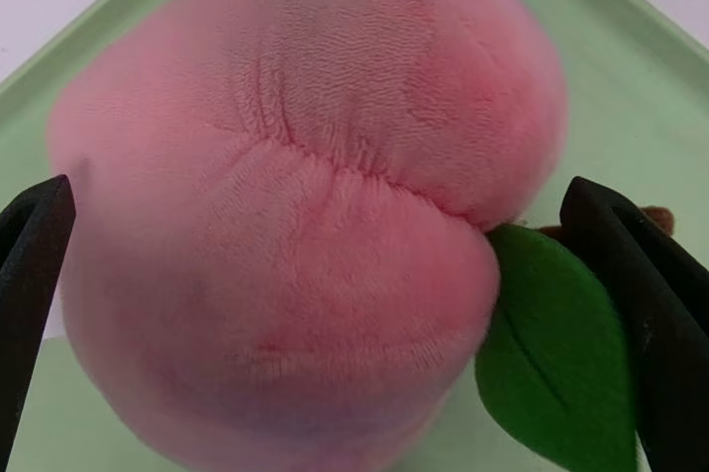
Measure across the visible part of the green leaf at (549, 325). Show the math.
Actual size ≈ 3.8 cm
Opposite edges: (543, 234), (560, 465)
Size in the image = √((560 − 543)² + (465 − 234)²) = 232 px
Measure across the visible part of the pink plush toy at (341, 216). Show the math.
Actual size ≈ 9.6 cm
Opposite edges: (58, 100), (497, 281)
Size in the image = √((497 − 58)² + (281 − 100)²) = 475 px
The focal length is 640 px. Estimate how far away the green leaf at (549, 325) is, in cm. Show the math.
Distance = focal length × actual size ÷ size in the image = 640 × 3.8 ÷ 232 = 10.5 cm
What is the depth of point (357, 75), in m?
0.103
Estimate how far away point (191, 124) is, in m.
0.111
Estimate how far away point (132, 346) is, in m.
0.112
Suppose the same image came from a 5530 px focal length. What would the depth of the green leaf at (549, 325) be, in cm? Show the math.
Distance = focal length × actual size ÷ size in the image = 5530 × 3.8 ÷ 232 = 90.6 cm
